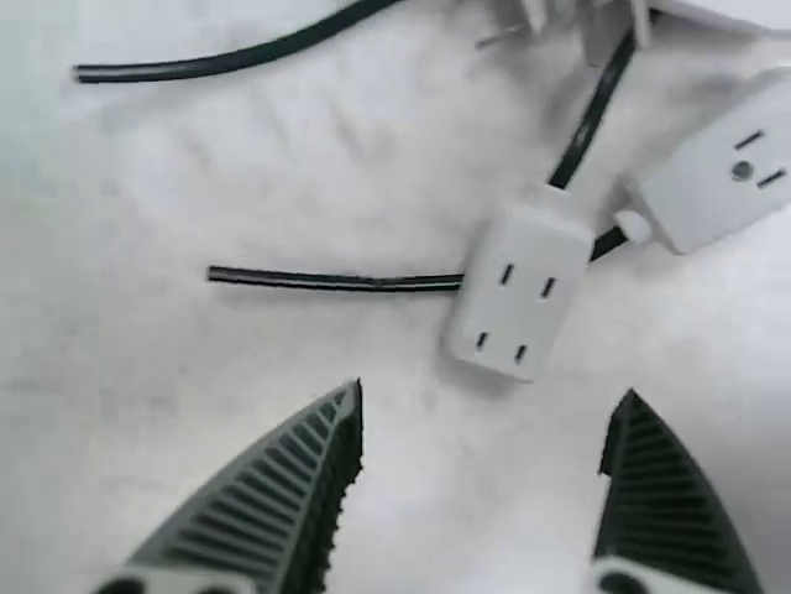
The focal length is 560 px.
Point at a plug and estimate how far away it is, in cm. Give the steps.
Location: (532, 254)
Opposite edges: (486, 368), (557, 189)
Size in pixels = sqrt((557 - 486)^2 + (368 - 189)^2) = 193 px
Physical size ≈ 5.7 cm
Distance = focal length * physical size / size in pixels = 560 * 5.7 / 193 = 16.5 cm
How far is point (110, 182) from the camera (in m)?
0.180
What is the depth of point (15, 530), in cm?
22.0
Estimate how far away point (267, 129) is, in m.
0.172
